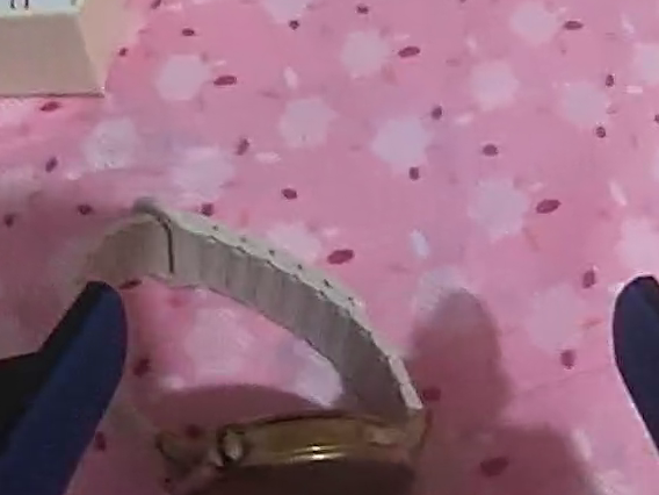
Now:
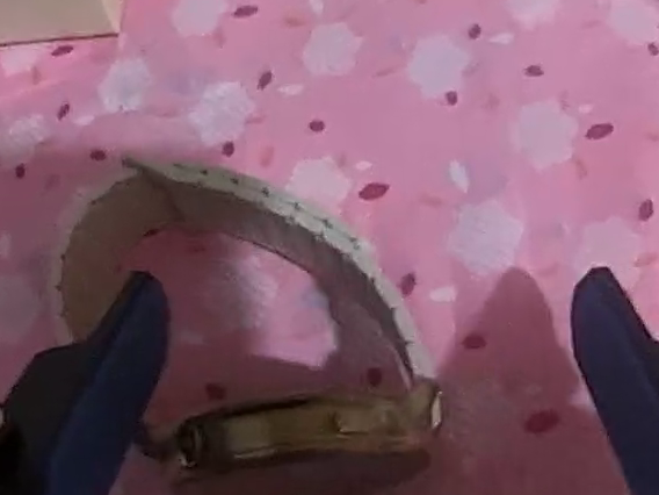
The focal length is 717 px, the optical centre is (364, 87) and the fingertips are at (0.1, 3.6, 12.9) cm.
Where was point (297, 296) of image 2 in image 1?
[269, 348]
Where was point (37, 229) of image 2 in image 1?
[26, 276]
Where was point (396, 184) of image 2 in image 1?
[361, 250]
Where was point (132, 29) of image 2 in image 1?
[118, 91]
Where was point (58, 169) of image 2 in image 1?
[47, 220]
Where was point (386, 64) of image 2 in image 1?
[356, 139]
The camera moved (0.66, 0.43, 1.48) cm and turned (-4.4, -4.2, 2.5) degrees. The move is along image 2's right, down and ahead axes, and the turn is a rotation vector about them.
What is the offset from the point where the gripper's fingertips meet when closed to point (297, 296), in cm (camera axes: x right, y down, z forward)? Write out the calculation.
Match in image 1: (269, 348)
Lens distortion: large, but it has little effect on this depth
Corrected for the turn = (269, 348) rotated by (4.4, 4.2, -2.5) degrees = (334, 288)
Shift in x = 334 - 297 = 37 px
Pixels from centre = 334 - 364 = -30 px
Depth = (focal length * move right - pixels from centre * move ahead) / shift = (717 * 0.66 - (-30) * 1.48) / 37 = (473.22 - (-44.4)) / 37 = 517.62 / 37 = 14.0 cm
Right of the camera ≈ -1.4 cm
Down from the camera ≈ 4.2 cm
From the fingertips = (right, down, depth) - fingertips = (-1.4, 4.2, 14.0) - (0.1, 3.6, 12.9) = (-1.5, 0.6, 1.1) cm
Would closing now pinch that exact spot? maybe
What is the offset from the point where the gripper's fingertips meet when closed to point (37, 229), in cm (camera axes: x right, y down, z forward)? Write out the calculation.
Match in image 1: (26, 276)
Lens distortion: too large to triangulate
Depth by eye ≈ 15.0 cm
Right of the camera ≈ -7.5 cm
Down from the camera ≈ 3.3 cm
From the fingertips = (right, down, depth) - fingertips = (-7.5, 3.3, 15.0) - (0.1, 3.6, 12.9) = (-7.6, -0.3, 2.1) cm
Would closing now pinch that exact spot? no
